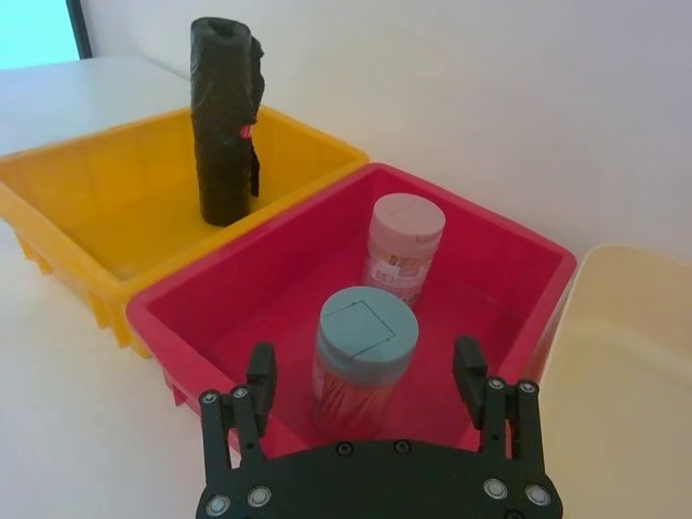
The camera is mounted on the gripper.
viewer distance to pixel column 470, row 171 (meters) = 0.415
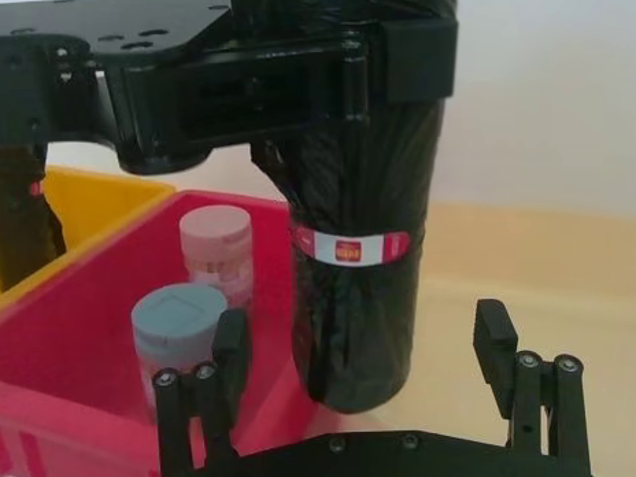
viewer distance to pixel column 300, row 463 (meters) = 0.096
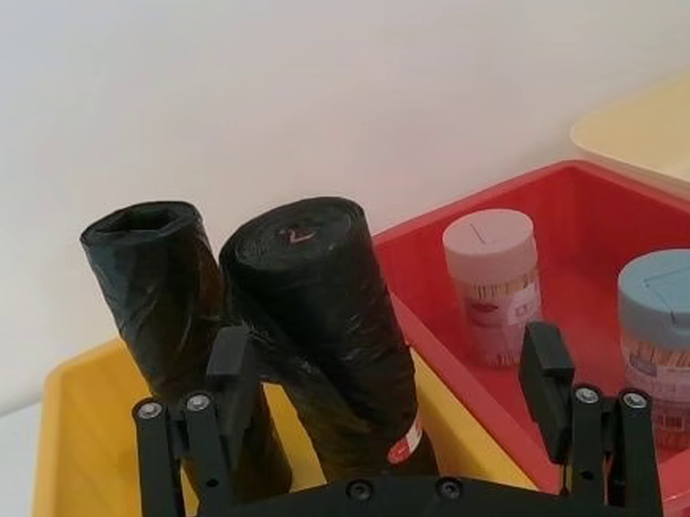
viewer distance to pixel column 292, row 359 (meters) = 0.206
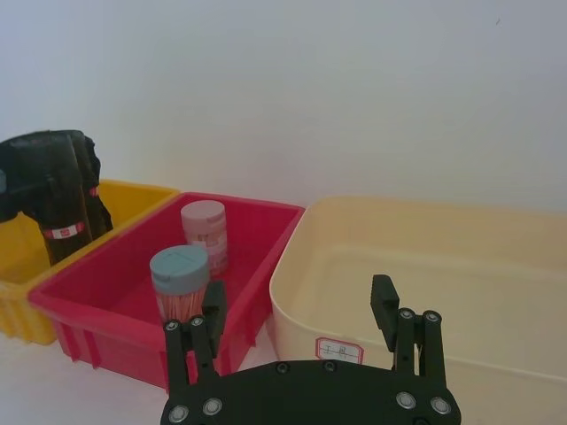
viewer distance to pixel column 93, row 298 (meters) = 0.340
